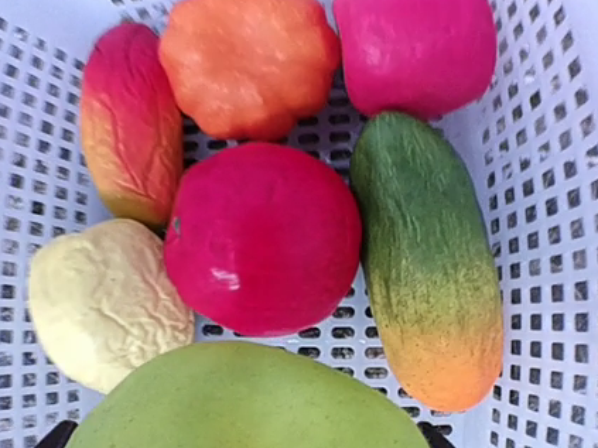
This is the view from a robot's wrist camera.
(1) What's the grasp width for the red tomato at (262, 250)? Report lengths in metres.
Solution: Close to 0.072m.
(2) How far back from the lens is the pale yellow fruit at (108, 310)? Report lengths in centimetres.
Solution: About 17.7cm from the camera.
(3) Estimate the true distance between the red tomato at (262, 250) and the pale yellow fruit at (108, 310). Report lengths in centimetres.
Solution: They're about 6.4cm apart.
